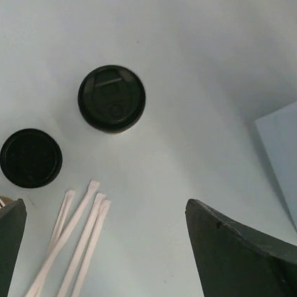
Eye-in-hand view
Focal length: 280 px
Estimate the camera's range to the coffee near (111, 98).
Around 34.8 centimetres.
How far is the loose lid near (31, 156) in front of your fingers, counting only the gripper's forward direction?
Around 20.4 centimetres.
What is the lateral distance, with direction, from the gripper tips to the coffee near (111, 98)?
0.7 centimetres to the right.
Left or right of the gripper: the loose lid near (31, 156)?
Left.
